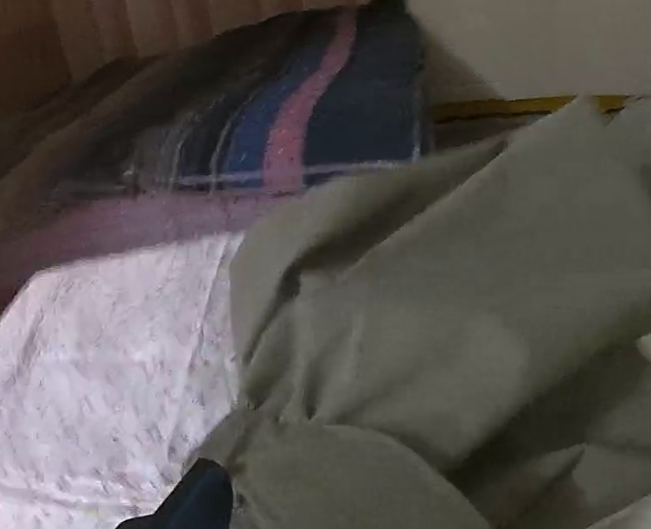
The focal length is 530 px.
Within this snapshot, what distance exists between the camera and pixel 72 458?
23.4 centimetres

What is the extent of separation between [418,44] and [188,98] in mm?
774

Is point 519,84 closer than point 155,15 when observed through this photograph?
Yes

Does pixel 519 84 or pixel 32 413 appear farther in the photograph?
pixel 519 84

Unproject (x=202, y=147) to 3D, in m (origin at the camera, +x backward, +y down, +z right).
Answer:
(-1.188, -0.267, -0.288)

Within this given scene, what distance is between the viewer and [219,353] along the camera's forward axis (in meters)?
0.270

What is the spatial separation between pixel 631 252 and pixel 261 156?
99.7 centimetres

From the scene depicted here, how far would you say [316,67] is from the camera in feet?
5.139

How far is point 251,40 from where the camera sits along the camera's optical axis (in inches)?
89.88

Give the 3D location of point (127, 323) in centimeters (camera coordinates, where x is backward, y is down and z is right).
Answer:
(-31.3, 3.3, -12.4)

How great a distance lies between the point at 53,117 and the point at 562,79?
2.288 meters

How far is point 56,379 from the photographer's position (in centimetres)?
28.7

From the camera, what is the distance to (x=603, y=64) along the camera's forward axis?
213.3 cm

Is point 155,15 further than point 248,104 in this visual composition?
Yes

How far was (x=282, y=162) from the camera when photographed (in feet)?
3.644

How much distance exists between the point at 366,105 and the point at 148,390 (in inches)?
40.43

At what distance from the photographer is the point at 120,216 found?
121.7 centimetres

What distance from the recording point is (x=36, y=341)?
0.326 m

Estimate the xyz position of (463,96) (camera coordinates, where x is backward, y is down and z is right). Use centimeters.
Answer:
(-236.0, -79.7, 61.5)

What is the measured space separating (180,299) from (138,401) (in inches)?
3.15

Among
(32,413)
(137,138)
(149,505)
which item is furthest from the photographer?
(137,138)

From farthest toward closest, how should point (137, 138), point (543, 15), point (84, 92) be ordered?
point (84, 92) → point (543, 15) → point (137, 138)

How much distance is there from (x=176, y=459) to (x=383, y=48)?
1.635m
